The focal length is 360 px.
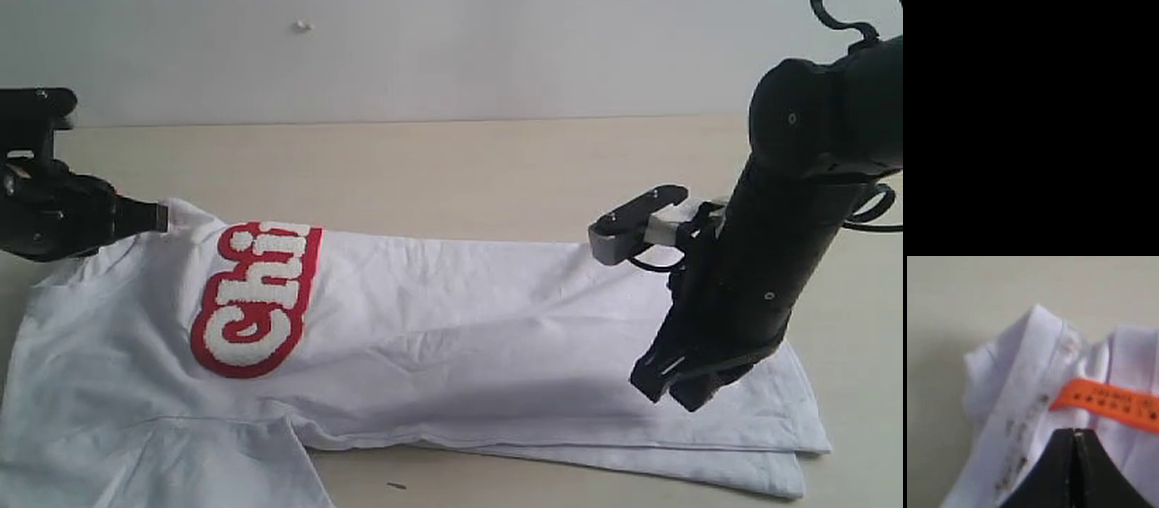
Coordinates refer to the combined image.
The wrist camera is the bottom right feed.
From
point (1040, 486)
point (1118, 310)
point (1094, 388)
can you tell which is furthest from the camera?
point (1118, 310)

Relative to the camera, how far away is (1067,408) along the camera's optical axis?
6.63 inches

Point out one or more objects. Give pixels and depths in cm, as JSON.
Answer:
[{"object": "orange neck tag", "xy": [1119, 405], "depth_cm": 16.1}]

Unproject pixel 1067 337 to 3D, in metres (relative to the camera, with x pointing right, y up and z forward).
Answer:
(0.017, 0.022, 0.178)

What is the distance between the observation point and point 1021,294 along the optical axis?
0.212m

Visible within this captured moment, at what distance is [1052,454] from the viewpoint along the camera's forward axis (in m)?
0.097

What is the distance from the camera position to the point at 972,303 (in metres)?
0.213

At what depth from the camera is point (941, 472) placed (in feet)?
0.595

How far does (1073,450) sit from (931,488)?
10.3 centimetres

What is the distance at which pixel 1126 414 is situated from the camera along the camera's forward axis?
6.24 inches

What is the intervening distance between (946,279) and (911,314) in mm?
29

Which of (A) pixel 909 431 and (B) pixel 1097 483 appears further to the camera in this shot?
(A) pixel 909 431

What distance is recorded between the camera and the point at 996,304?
21.1 centimetres

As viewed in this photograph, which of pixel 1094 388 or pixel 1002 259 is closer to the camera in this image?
pixel 1094 388

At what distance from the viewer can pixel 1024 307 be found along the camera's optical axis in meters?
0.209

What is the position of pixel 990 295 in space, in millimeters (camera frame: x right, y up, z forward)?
(-25, 51, 214)

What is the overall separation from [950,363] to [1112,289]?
0.102m
